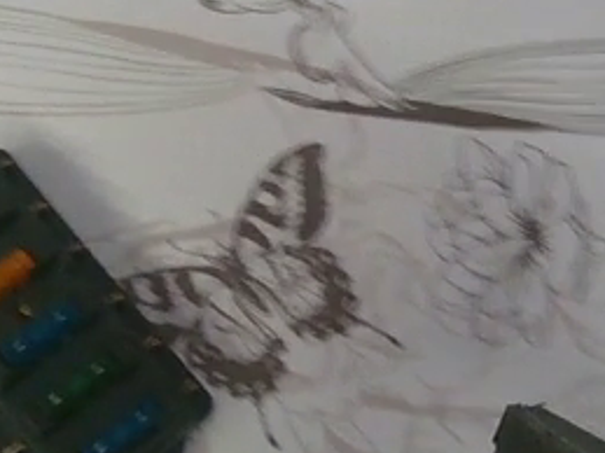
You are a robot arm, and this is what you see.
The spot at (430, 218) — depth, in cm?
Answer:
Estimated at 27.5 cm.
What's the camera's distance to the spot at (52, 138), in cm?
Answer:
Around 26.2 cm.
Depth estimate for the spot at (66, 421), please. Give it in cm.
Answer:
Maybe 20.8 cm.
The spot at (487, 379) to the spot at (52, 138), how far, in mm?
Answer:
~141 mm
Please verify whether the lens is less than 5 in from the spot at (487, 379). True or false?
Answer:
false
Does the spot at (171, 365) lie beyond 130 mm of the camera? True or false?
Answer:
true
